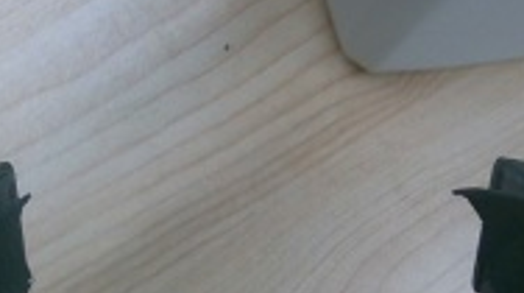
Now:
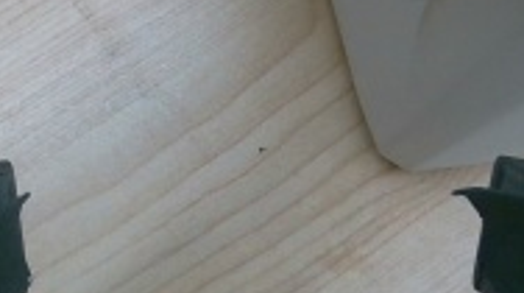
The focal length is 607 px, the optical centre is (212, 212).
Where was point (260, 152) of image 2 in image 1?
[226, 50]
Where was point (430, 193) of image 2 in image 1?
[394, 98]
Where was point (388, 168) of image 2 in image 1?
[354, 71]
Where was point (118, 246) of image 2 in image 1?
[79, 137]
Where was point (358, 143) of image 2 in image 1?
[324, 45]
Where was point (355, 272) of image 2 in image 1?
[314, 172]
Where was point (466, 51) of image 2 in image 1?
out of view
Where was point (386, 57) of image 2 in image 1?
out of view
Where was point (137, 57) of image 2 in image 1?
out of view
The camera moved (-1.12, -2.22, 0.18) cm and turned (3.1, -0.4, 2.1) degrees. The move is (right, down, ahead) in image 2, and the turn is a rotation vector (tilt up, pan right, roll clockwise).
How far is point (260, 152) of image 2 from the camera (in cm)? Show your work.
In image 1: (226, 50)
Lens distortion: small
Without the rotation = (226, 50) rotated by (-3.1, 0.4, -2.1) degrees = (225, 84)
Disparity in y = 84 - 152 = -68 px
Pixels from centre = 84 - 212 = -128 px
Depth = (focal length * move down - pixels from centre * move ahead) / disparity = (607 * (-2.22) - (-128) * 0.18) / (-68) = (-1347.54 - (-23.04)) / (-68) = -1324.5 / (-68) = 19.5 cm
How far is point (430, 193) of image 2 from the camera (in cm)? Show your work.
In image 1: (394, 98)
Lens distortion: small
Without the rotation = (394, 98) rotated by (-3.1, 0.4, -2.1) degrees = (393, 125)
Disparity in y = 125 - 193 = -68 px
Pixels from centre = 125 - 212 = -87 px
Depth = (focal length * move down - pixels from centre * move ahead) / disparity = (607 * (-2.22) - (-87) * 0.18) / (-68) = (-1347.54 - (-15.66)) / (-68) = -1331.88 / (-68) = 19.6 cm
